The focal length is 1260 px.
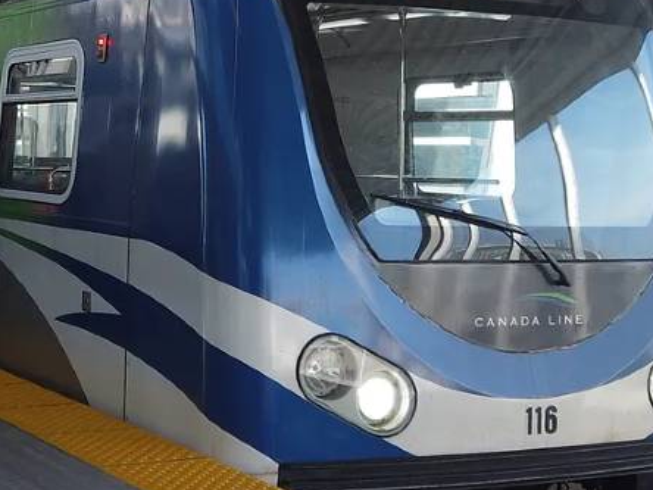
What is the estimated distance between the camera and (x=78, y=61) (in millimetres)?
5470

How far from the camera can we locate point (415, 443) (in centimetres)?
444

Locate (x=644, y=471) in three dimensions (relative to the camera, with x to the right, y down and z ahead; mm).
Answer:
(1172, 847, 4969)

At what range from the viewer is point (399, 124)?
4.64 m

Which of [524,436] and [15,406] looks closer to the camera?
[524,436]

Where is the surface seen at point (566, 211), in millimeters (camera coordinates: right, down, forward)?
(881, -127, 4891)

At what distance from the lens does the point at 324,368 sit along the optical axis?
4.35m

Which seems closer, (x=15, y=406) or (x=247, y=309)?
(x=247, y=309)

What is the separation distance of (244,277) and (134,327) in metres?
0.86

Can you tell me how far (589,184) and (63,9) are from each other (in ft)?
8.00

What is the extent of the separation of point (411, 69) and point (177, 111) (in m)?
0.87

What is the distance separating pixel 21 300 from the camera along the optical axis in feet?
19.7

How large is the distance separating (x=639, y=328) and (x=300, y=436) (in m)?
1.44

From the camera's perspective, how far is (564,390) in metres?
4.74

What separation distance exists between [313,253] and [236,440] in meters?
0.70

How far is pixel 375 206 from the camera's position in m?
4.51

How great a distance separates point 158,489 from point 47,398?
1.48 m

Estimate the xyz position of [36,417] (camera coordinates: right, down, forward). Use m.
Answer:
(-1.25, 0.74, 5.33)

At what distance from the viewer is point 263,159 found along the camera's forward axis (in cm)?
436

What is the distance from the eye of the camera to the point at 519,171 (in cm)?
483
